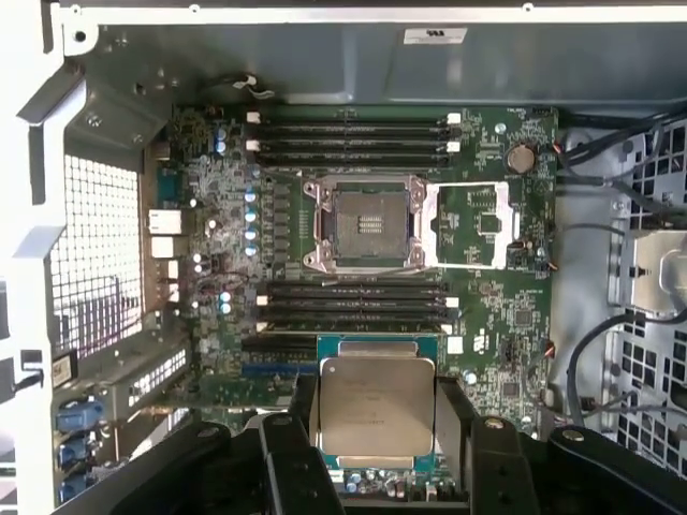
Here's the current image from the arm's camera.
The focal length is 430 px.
Tell me the distance from the viewpoint to the cpu at (376, 406). (in centimeters)

16.0 cm

How far away from the viewer does the point at (642, 184) sit? (in centimeters)

32.1 cm

how far is the cpu at (376, 406) from the point at (275, 369) in real life
(in centimeters)

19.0 cm

camera to the point at (297, 383) distance pls
(in centimeters)

14.6 cm

Distance of the point at (512, 400) relative to the point at (361, 371)? (in centimeters)

23.4 cm

Next, the distance between the point at (413, 394) and the point at (297, 383). (in centimeters)

4.5 cm

The point at (512, 400) is less than 20 cm from camera, true? Yes or no?

no

How far is the point at (642, 184) away from the point at (104, 291)? (in centimeters)

38.7 cm

